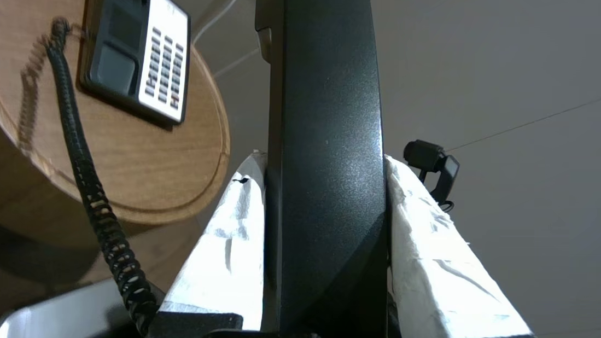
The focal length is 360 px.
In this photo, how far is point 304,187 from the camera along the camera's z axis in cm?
9.8

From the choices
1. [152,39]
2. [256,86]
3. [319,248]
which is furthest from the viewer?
[256,86]

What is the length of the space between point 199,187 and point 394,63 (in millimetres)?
594

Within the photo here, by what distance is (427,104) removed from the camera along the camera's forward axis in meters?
0.875

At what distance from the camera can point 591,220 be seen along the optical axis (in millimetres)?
760

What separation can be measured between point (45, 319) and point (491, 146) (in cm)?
93.6

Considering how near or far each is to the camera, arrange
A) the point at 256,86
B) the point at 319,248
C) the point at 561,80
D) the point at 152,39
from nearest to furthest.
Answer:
the point at 319,248, the point at 152,39, the point at 561,80, the point at 256,86

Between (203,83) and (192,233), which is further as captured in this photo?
(192,233)

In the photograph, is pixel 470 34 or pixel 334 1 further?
pixel 470 34

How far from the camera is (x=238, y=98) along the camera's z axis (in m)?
1.226

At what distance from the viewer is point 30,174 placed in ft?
1.213

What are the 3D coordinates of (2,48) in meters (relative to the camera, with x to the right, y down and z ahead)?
(-0.330, -0.133, 0.385)

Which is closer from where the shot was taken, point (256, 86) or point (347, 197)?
point (347, 197)

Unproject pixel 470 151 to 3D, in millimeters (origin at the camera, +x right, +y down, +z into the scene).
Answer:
(404, -40, 847)

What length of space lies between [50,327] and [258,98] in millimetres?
857

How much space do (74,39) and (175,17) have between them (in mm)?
169

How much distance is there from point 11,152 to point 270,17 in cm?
37.8

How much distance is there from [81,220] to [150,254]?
810 millimetres

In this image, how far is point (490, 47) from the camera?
0.804 m

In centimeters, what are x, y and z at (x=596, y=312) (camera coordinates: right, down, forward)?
(65.1, 31.5, 77.4)

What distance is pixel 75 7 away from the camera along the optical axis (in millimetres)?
485

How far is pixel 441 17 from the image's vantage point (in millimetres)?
841

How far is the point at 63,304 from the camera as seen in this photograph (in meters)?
0.555
